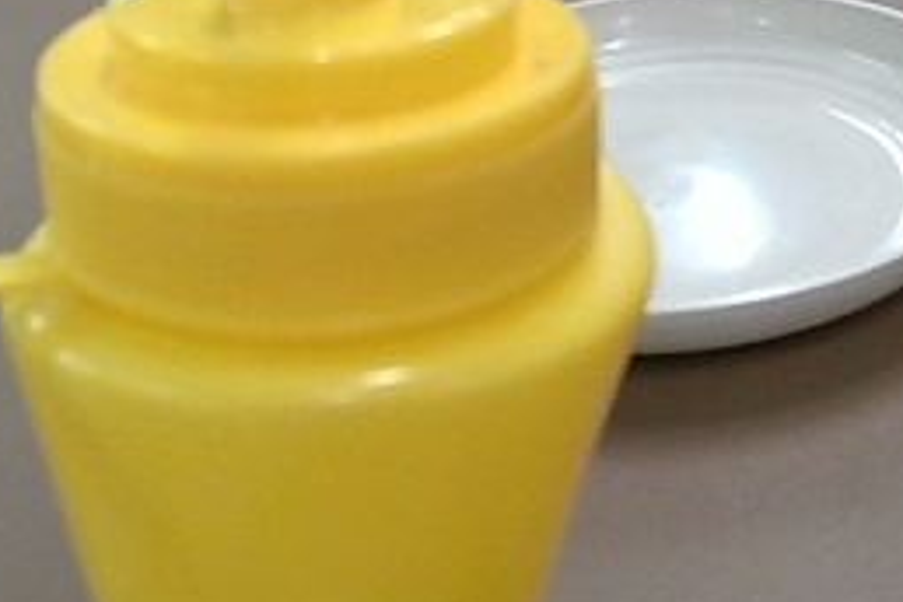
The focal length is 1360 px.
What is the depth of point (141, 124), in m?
0.079
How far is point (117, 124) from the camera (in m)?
0.079
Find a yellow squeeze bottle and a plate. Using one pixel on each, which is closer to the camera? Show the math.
Yellow squeeze bottle: at (334, 313), depth: about 7.9 cm
Plate: at (813, 141), depth: about 40.8 cm
Comparison: 7.9 < 40.8
Answer: yellow squeeze bottle
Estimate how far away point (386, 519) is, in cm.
8.2
